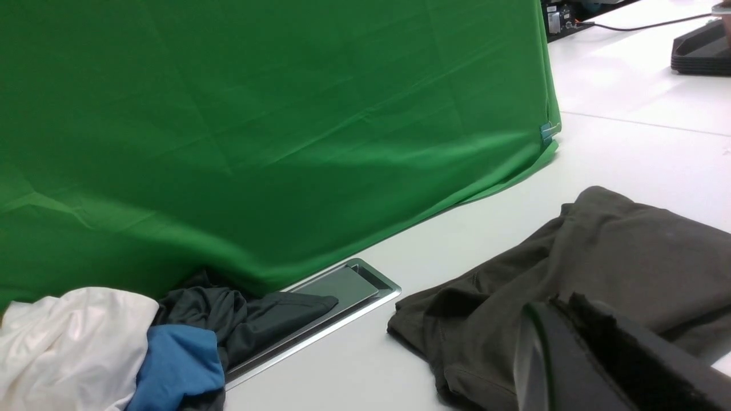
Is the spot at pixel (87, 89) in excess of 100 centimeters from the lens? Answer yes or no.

no

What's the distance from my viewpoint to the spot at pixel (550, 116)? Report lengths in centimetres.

84.5

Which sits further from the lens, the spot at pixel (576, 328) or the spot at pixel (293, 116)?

spot at pixel (293, 116)

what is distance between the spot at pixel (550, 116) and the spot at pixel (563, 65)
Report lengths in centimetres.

59.6

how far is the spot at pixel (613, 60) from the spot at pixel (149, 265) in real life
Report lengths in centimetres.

118.6

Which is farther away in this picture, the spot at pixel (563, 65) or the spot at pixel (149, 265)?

spot at pixel (563, 65)

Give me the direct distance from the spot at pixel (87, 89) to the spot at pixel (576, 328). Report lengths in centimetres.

54.6

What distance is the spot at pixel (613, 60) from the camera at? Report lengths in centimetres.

128.3

